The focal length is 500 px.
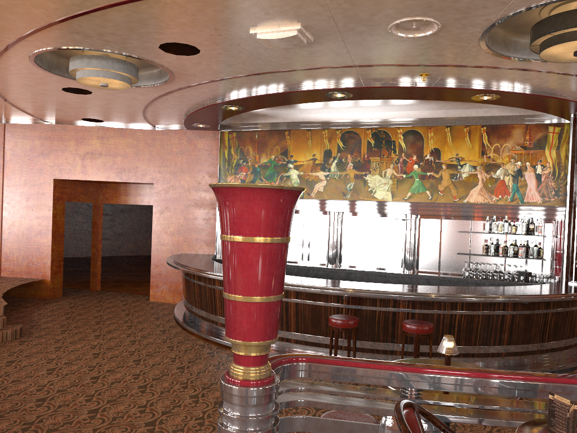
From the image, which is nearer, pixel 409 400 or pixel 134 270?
pixel 409 400

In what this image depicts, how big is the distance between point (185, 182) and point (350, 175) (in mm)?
3342

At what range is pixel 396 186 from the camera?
8.91 metres

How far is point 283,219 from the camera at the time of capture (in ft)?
6.28

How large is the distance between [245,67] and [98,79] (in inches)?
69.7

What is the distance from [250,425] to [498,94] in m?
5.76

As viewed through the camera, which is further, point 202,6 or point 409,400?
point 202,6

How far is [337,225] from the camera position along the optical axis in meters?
9.34

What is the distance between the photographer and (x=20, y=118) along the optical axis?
388 inches

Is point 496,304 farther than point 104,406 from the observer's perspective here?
Yes

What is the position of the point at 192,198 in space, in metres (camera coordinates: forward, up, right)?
(10.11, 0.51, -1.94)

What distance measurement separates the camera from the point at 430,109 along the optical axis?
8.53 meters

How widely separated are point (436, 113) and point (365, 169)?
5.13ft

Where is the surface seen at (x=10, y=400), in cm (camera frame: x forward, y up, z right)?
(486, -172, -270)

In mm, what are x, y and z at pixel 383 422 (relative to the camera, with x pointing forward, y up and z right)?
(2219, -884, 422)

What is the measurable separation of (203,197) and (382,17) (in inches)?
257

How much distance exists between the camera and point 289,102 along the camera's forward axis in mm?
7247

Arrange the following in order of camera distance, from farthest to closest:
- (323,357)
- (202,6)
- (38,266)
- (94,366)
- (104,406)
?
(38,266) > (94,366) > (104,406) > (202,6) > (323,357)

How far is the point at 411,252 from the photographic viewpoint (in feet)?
29.0

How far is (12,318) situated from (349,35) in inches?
283

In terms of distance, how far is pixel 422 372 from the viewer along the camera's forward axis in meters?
2.17

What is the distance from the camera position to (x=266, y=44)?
4809mm

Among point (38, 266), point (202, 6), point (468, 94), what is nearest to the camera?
point (202, 6)
